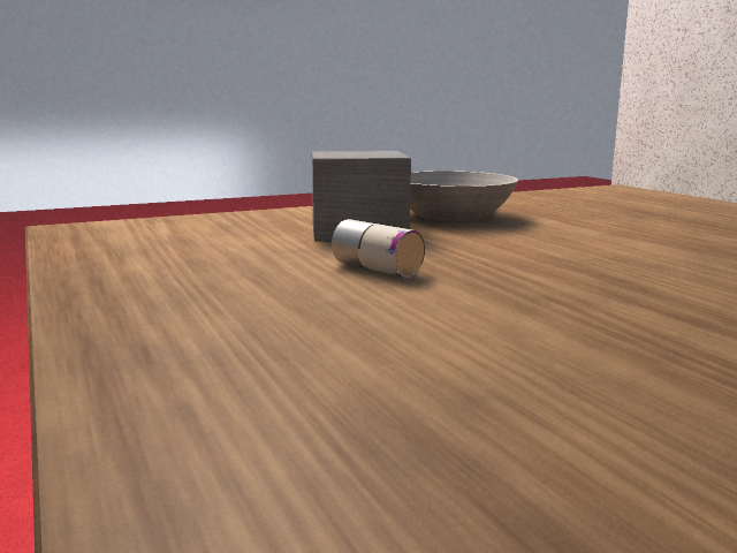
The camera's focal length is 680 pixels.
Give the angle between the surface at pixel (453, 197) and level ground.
About 62°
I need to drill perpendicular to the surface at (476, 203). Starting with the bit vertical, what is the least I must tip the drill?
About 55°
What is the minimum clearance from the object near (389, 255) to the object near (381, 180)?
About 6.7 centimetres
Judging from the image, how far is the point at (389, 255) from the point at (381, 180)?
About 13.5 centimetres
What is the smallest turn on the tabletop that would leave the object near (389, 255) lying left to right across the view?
About 43°
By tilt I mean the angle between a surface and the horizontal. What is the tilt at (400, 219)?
About 90°
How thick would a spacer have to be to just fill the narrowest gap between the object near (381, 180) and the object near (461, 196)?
About 0.6 centimetres
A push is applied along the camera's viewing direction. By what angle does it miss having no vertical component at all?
About 15°
